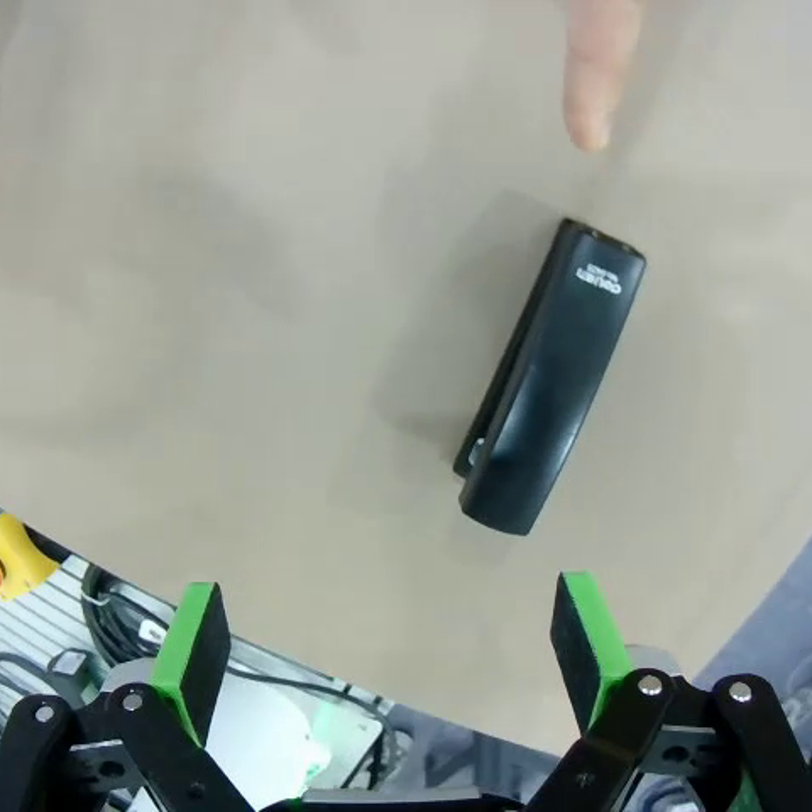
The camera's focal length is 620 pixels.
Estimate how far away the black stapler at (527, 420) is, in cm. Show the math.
True size ≈ 11.4 cm
Edge pixels: (482, 522), (610, 238)
Size in the image = sqrt((610 - 482)^2 + (522 - 238)^2) = 312 px
Distance from the camera = focal length * true size / size in the image = 620 * 11.4 / 312 = 22.7 cm
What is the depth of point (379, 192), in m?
0.237
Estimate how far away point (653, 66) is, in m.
0.198
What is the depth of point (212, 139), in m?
0.238
